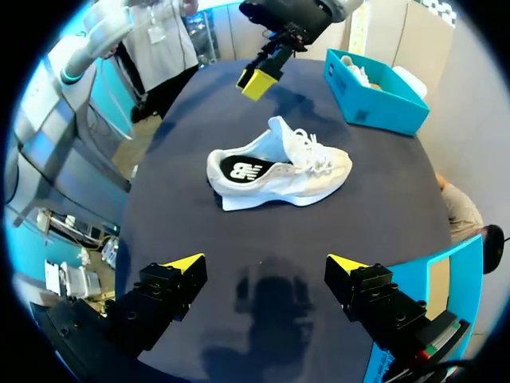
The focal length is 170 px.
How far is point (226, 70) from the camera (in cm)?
63.8
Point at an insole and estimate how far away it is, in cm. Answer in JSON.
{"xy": [243, 169], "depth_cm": 30.1}
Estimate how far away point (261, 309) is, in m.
0.257
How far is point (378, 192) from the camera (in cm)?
33.5
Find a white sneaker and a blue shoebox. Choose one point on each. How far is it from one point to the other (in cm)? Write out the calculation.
White sneaker: at (284, 165), depth ≈ 24.5 cm
Blue shoebox: at (394, 108), depth ≈ 33.6 cm
Gap in the image plane ≈ 41.1 cm
Depth gap = 33.6 - 24.5 = 9.1 cm
Distance = √(gap in the image plane² + depth gap²) = √(41.1² + 9.1²) = 42.1 cm
